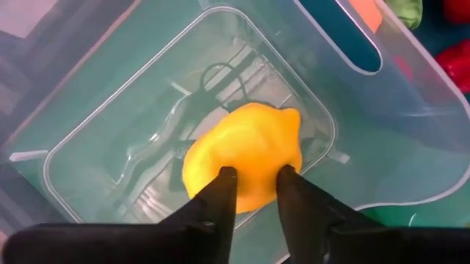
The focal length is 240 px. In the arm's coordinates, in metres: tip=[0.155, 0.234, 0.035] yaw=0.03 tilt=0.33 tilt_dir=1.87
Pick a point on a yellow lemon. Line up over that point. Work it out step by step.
Yellow lemon: pixel (250, 143)
Going straight down, the gripper lands at: (259, 175)
Gap right in the image ≈ -0.005 m
Gap up in the image ≈ 0.015 m
Image right, in the arm's axes = (cos(yaw), sin(yaw)) = (cos(0.03), sin(0.03)) = (1.000, 0.030)
Image up, in the arm's axes = (-sin(yaw), cos(yaw)) = (-0.030, 1.000)
Move = gap right * image right + gap up * image up = -0.005 * (1.000, 0.030) + 0.015 * (-0.030, 1.000) = (-0.005, 0.015) m
Goal = tip + move = (0.155, 0.234) + (-0.005, 0.015) = (0.150, 0.249) m
Length of the move = sqrt((-0.005)^2 + 0.015^2) = 0.016 m
Lined up already (within 0.02 m)? 0.016 < 0.02, so yes
